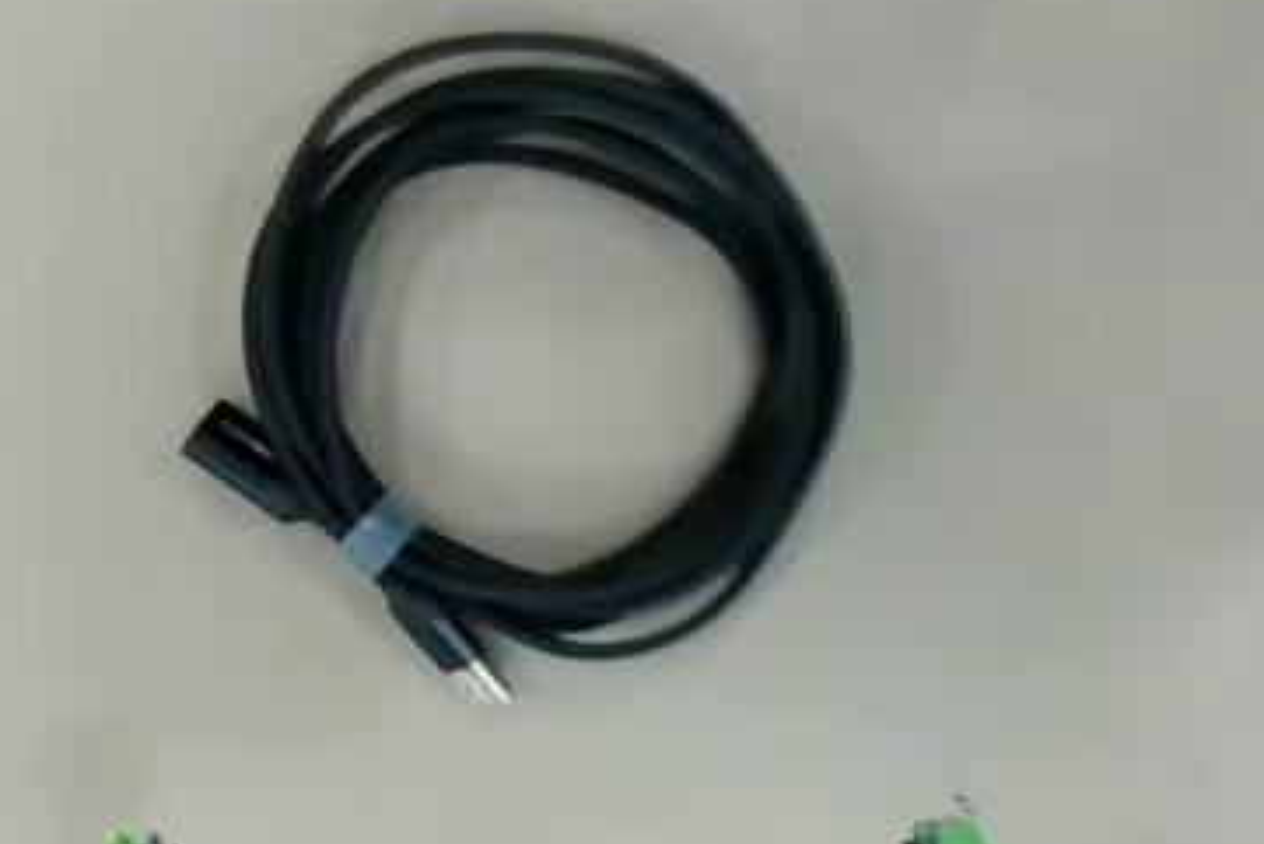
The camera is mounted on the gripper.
Is the coil seen at x=544, y=351 more than 0.3 m in width? Reply YES or NO. NO.
